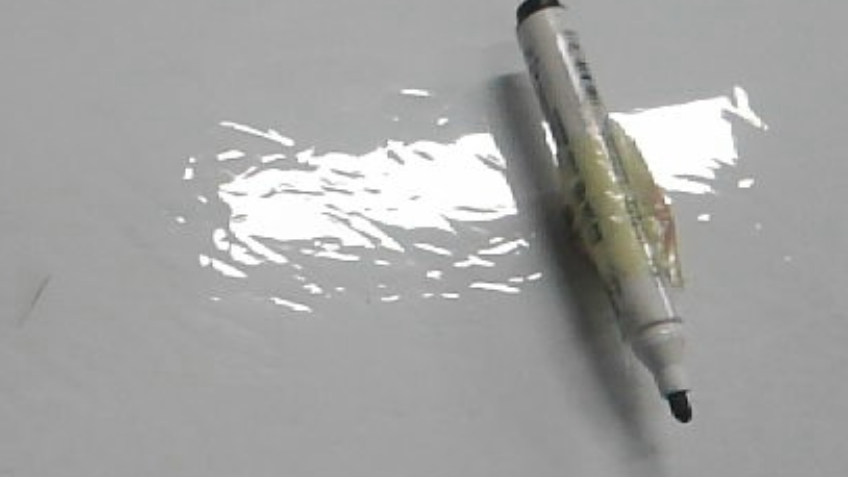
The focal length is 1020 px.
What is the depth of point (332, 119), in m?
0.296
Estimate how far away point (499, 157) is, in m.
0.296
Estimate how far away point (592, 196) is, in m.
0.280
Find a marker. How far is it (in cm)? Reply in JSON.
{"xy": [621, 221], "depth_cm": 27.4}
